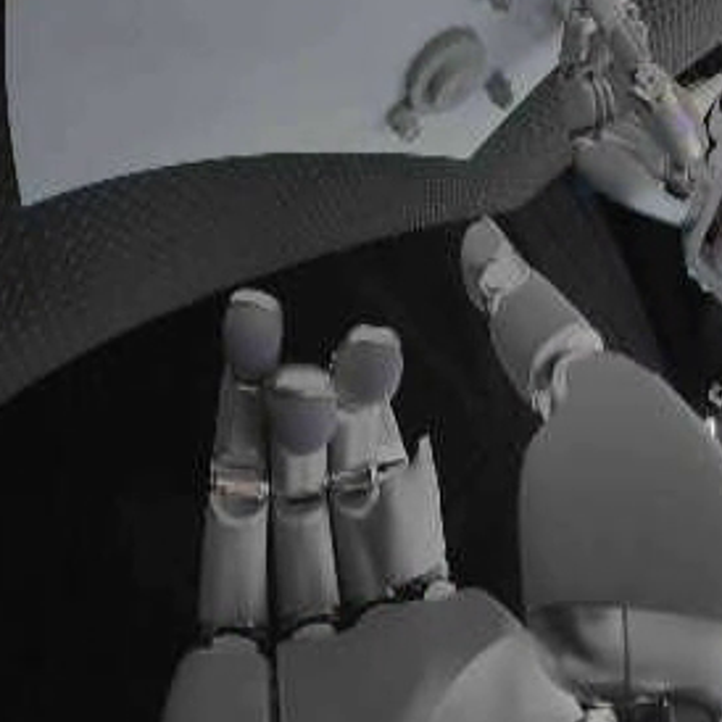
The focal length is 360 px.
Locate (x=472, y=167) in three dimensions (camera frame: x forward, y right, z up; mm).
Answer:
(402, 130, 196)

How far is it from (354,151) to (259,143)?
3.29 inches

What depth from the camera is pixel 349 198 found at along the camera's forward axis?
1.037 ft

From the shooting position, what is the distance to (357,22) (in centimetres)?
15.4

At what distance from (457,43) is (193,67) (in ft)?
0.492

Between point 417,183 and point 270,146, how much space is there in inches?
8.04

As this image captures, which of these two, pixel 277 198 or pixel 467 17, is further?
pixel 277 198

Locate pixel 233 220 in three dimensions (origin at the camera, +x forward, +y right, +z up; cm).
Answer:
(24.5, -9.3, 7.9)

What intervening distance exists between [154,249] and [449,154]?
28.0 cm

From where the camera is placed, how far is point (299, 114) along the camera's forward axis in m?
0.194

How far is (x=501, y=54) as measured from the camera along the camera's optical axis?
0.223 m

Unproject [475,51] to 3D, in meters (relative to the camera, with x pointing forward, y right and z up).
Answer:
(0.192, 0.064, 0.165)

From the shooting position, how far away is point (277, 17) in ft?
0.435

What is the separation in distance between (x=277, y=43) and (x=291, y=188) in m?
0.111

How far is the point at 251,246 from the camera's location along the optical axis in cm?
28.7

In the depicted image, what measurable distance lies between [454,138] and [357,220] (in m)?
0.118

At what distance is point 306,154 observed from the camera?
233 mm

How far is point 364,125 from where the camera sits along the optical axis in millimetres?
234

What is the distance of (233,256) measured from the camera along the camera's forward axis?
282 millimetres
